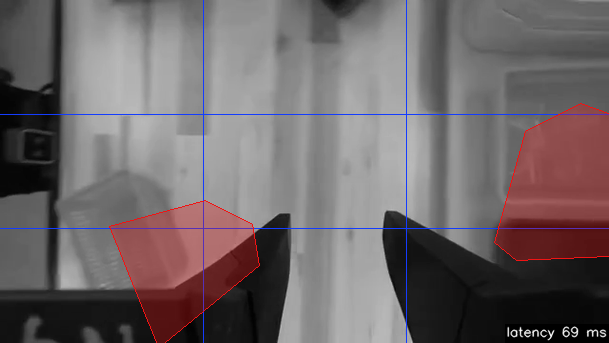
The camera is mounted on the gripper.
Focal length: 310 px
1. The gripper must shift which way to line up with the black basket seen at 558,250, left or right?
From what I can see, right.
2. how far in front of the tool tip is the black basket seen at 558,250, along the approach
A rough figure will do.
15cm along the approach axis.
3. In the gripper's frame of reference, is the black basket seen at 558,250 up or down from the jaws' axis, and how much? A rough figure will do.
Offset is 12cm down.
